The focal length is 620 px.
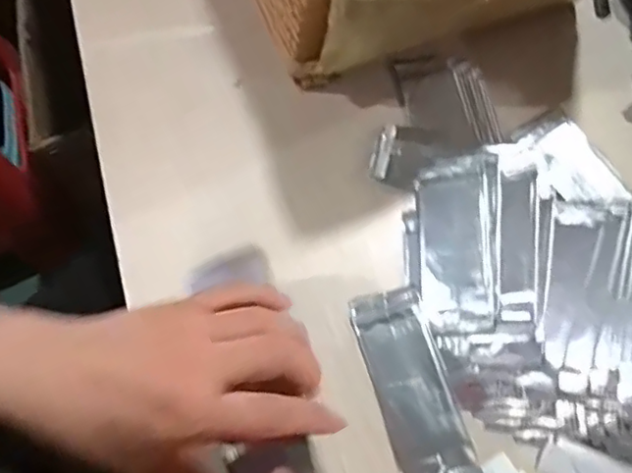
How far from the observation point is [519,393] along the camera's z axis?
387mm

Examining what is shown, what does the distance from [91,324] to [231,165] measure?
7.82 inches

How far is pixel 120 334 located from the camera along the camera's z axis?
0.32 meters

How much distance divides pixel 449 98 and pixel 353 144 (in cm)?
8.2

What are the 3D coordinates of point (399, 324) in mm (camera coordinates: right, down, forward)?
(57, 60, 418)

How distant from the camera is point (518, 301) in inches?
15.49

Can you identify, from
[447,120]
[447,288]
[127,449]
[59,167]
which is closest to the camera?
[127,449]

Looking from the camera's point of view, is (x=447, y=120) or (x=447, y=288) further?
(x=447, y=120)

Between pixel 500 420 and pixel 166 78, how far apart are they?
35.8cm

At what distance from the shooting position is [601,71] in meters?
0.49

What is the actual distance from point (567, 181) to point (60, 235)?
69.9 cm

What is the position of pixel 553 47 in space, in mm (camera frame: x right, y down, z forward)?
(187, -149, 489)

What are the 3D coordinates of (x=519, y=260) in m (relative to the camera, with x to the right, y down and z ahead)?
(0.133, 0.016, 0.401)

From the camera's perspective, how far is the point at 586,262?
37.9cm

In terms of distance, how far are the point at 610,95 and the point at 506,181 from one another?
0.444ft

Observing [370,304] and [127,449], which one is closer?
[127,449]

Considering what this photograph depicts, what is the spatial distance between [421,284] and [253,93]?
0.653 feet

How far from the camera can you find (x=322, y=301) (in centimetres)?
43.4

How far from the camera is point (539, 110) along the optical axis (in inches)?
18.85

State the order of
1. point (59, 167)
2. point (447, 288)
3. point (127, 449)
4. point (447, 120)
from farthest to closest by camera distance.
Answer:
point (59, 167) > point (447, 120) > point (447, 288) > point (127, 449)

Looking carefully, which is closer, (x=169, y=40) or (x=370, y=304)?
(x=370, y=304)

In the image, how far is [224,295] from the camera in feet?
1.07

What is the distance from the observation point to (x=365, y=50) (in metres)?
0.44
